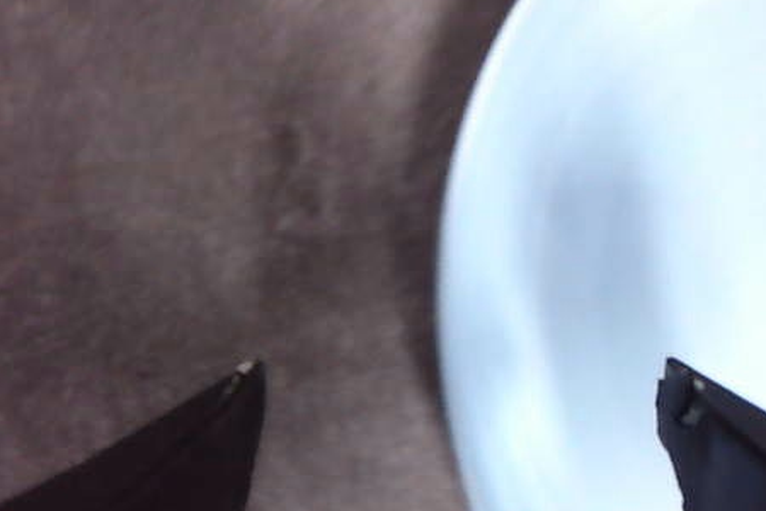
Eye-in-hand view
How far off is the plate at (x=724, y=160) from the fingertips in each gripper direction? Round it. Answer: You'd move 6 cm right, 3 cm up and 5 cm forward.
